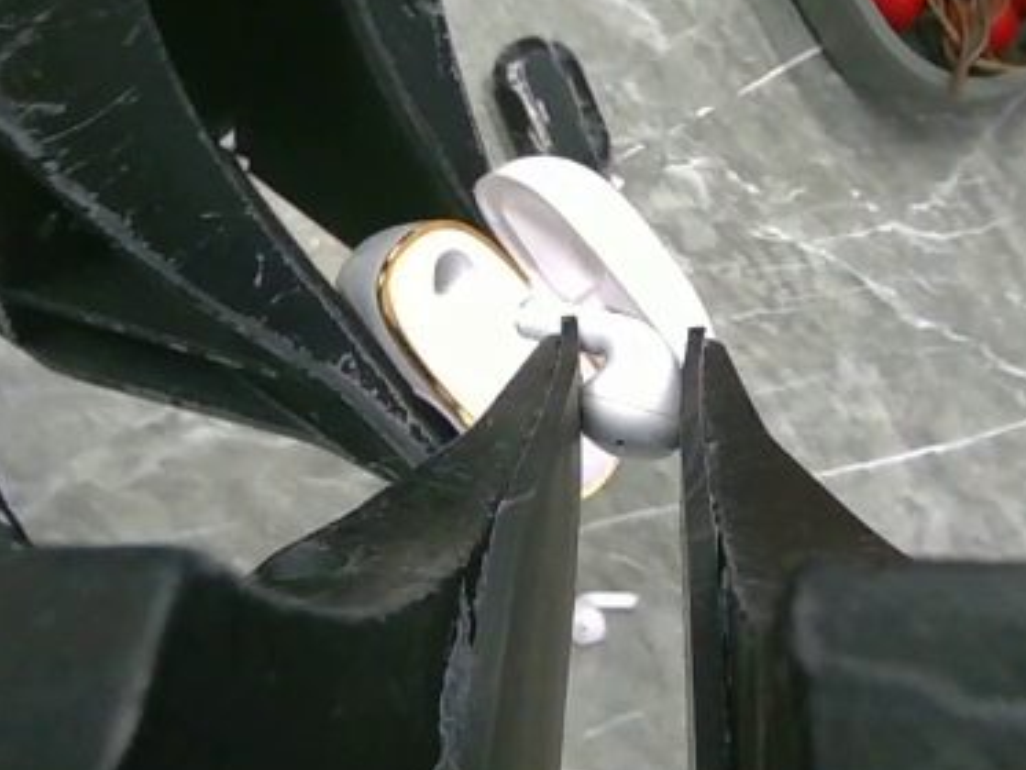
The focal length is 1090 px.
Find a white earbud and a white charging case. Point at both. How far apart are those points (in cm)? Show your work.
White earbud: at (634, 389), depth ≈ 13.8 cm
White charging case: at (438, 290), depth ≈ 17.0 cm
Difference across the image ≈ 3.3 cm
Depth difference = 17.0 - 13.8 = 3.2 cm
Straight-line distance = sqrt(difference across the image^2 + depth difference^2) = sqrt(3.3^2 + 3.2^2) = 4.6 cm
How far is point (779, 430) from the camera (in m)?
0.478
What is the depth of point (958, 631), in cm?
3.2
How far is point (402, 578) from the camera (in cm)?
7.0
